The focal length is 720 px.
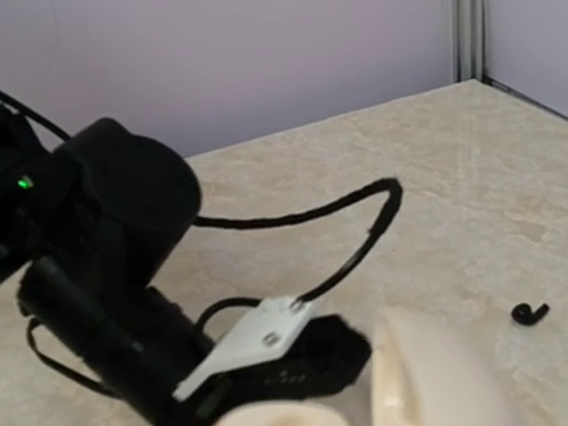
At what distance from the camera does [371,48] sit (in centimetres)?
92.3

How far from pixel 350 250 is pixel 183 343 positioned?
0.277 metres

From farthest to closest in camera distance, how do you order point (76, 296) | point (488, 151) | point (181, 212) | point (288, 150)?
point (288, 150) → point (488, 151) → point (76, 296) → point (181, 212)

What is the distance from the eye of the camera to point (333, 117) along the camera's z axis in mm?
875

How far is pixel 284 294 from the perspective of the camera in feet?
1.867

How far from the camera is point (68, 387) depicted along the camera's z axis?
1.630ft

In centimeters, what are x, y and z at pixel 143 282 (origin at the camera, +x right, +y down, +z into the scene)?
(-6.8, 3.4, 34.2)

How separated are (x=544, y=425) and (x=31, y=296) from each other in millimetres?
310

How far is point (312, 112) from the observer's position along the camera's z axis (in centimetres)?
92.3

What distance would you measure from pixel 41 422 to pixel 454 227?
1.241 feet

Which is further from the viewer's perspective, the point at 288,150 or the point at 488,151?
the point at 288,150

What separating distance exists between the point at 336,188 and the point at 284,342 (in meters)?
0.419

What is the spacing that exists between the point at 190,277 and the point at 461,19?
56.6 cm

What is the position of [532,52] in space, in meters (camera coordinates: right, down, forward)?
(0.317, -0.203, 0.880)

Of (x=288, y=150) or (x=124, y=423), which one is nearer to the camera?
(x=124, y=423)

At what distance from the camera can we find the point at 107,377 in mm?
362

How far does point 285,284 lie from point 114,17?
37.8 centimetres

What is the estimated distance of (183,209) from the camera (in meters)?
0.323

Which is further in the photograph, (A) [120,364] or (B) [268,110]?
(B) [268,110]

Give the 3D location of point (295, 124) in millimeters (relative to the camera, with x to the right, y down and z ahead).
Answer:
(15, -113, 921)

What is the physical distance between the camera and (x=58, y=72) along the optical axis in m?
0.763

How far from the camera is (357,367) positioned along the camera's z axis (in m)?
0.307

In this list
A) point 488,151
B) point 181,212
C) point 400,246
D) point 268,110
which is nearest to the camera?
point 181,212
